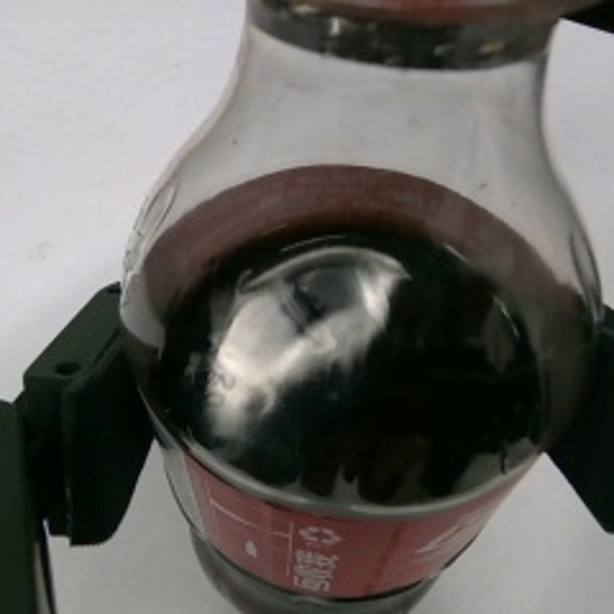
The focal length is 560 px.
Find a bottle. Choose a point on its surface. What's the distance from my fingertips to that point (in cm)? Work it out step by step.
Where the fingertips would meet: pixel (344, 344), depth ≈ 11.4 cm
Bottle: pixel (362, 303), depth ≈ 6.7 cm
Forward = object depth - fingertip depth = 6.7 - 11.4 = -4.7 cm
Right of the fingertips ≈ -0.2 cm
Down from the fingertips ≈ -0.8 cm
Straight-line distance = √(forward² + right² + down²) = √((-4.7)² + (-0.2)² + (-0.8)²) = 4.8 cm
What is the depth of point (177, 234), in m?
0.08
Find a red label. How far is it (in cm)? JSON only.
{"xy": [321, 556], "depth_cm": 7.9}
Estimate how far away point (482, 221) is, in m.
0.07
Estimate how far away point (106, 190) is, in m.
0.27
